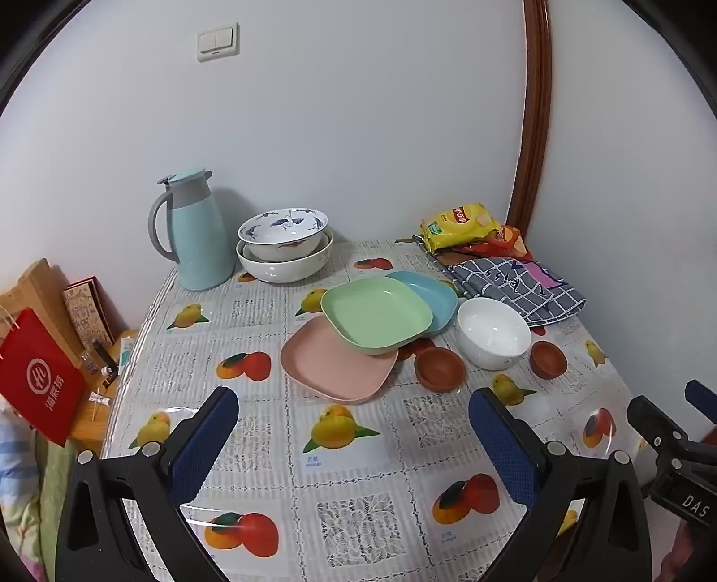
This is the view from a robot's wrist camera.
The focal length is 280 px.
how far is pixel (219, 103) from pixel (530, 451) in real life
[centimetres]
67.3cm.

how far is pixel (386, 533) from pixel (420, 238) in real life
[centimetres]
61.6cm.

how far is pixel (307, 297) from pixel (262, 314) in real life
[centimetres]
8.6cm.

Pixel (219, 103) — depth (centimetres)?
40.1cm.

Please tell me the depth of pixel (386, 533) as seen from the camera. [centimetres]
20.9cm.

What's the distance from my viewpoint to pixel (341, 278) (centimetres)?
53.4cm.

